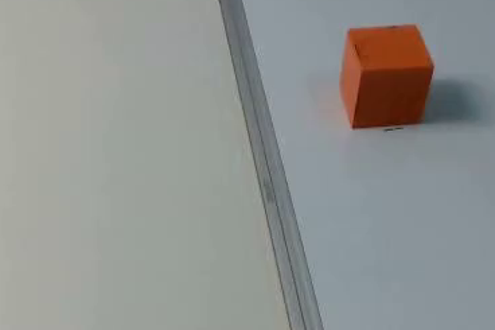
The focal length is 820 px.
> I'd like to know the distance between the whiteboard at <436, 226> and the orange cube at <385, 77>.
0.111 m
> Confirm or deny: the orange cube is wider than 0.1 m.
No
